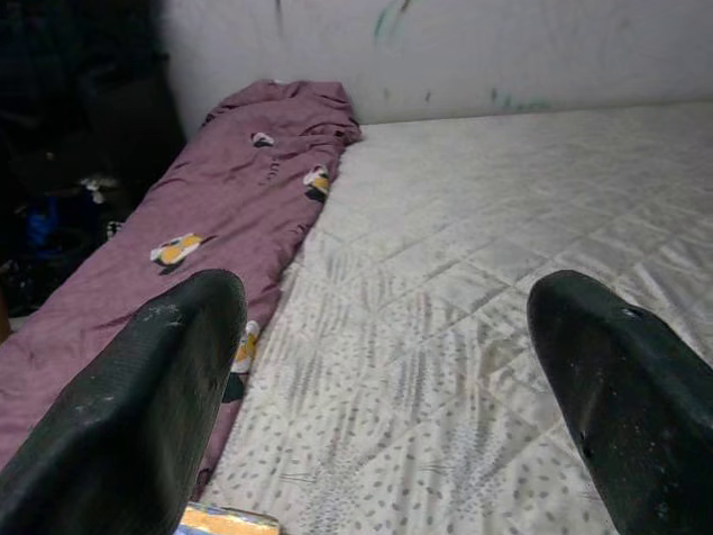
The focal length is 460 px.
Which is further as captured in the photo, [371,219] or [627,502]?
[371,219]

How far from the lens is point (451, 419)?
1.683 ft

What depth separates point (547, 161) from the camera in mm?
1013

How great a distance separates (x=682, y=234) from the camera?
2.420ft

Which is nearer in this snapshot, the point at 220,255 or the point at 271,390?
the point at 271,390

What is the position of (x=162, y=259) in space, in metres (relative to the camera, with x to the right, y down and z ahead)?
(-0.355, -0.015, 0.837)

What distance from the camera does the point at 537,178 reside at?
0.953 meters

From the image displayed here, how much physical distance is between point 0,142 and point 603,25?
1.552m

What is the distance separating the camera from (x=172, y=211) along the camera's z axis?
0.981m

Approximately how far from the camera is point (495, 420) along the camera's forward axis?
0.505 m

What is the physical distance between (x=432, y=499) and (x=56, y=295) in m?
0.730

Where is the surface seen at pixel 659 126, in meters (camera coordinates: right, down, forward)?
(0.736, -0.343, 1.100)

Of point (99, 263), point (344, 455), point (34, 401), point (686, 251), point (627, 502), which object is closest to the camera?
point (627, 502)

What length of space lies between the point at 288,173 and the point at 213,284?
994mm

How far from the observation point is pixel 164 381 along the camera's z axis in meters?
0.064

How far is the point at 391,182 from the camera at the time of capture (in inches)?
40.35

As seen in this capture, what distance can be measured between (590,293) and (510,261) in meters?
0.681

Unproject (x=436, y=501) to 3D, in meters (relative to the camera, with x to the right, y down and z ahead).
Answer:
(0.077, 0.227, 0.441)

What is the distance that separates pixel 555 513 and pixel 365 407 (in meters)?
0.221

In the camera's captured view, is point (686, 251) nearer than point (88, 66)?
Yes

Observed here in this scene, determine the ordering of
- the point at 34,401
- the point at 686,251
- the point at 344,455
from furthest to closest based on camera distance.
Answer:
the point at 686,251
the point at 34,401
the point at 344,455

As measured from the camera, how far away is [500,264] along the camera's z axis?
73.2 cm

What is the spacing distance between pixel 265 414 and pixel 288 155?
723mm
